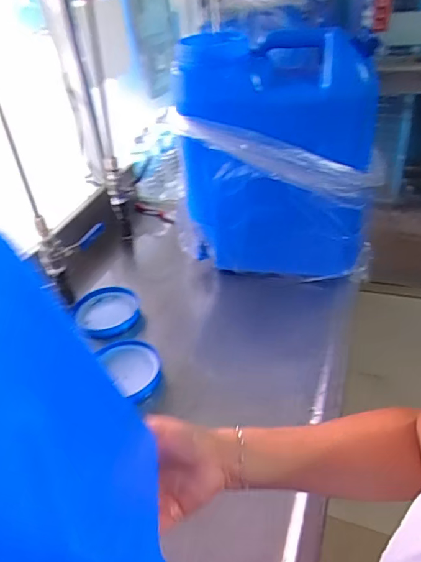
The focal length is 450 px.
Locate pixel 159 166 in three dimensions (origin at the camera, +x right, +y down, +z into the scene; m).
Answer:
(-0.138, -0.312, 1.230)

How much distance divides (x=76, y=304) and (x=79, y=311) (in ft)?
0.061

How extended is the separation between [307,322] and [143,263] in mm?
429

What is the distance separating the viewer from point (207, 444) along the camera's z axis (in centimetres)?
45.7

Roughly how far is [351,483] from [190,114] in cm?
56.4

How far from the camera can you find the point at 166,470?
0.454 metres

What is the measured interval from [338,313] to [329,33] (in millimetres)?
485

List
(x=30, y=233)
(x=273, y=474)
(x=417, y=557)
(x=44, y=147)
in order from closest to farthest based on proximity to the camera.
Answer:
(x=417, y=557)
(x=273, y=474)
(x=30, y=233)
(x=44, y=147)

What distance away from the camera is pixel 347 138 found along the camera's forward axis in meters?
0.819

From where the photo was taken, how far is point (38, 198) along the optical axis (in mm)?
1148

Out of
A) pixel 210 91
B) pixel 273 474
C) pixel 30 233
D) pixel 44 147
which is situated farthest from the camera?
pixel 44 147

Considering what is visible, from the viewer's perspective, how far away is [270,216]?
0.803 metres

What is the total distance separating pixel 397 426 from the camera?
44.7cm

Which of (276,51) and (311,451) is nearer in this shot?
(311,451)

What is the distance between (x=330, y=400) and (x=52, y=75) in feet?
2.814

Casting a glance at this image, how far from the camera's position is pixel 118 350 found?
754mm

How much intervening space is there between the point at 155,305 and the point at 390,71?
113.3 cm

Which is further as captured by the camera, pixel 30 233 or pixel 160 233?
pixel 160 233

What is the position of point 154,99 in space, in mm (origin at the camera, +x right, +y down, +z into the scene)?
(-158, -518, 1286)

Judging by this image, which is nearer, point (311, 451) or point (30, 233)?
point (311, 451)

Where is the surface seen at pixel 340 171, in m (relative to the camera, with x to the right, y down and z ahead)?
(0.209, -0.176, 0.724)

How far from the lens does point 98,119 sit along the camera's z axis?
1.030 metres

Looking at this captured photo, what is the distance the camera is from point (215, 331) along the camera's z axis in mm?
902
